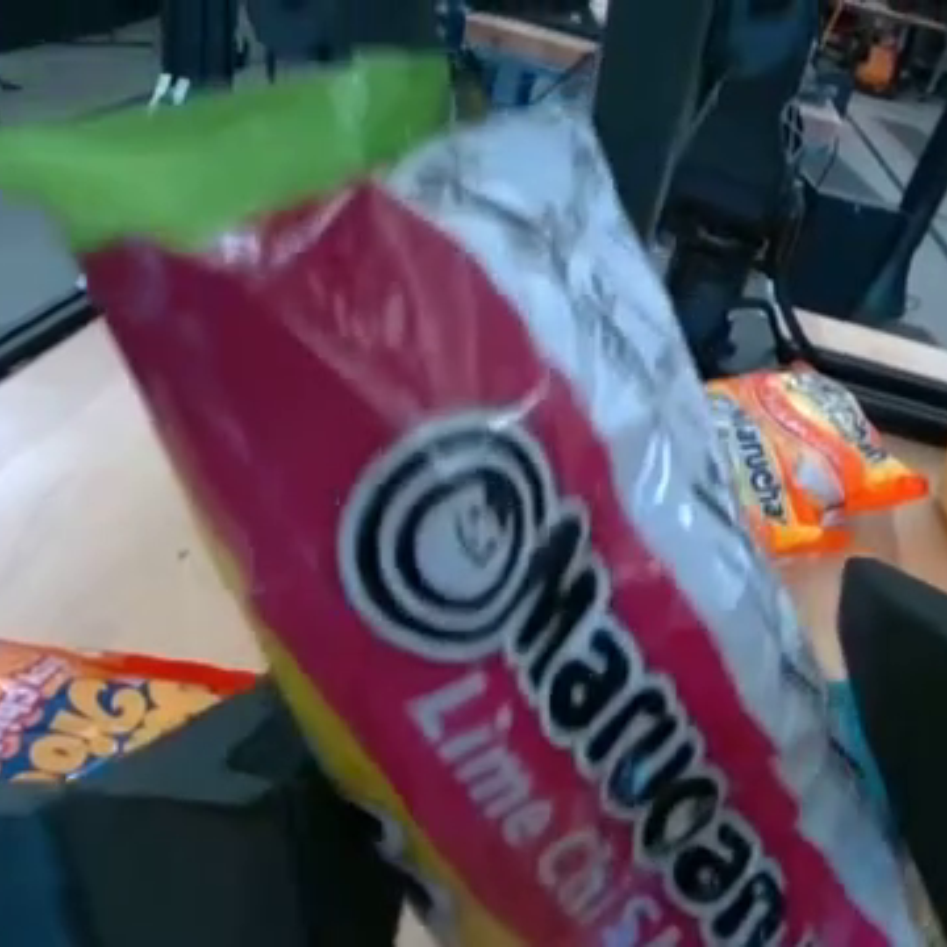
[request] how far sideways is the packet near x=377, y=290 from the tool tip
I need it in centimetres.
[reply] Left 2.2cm
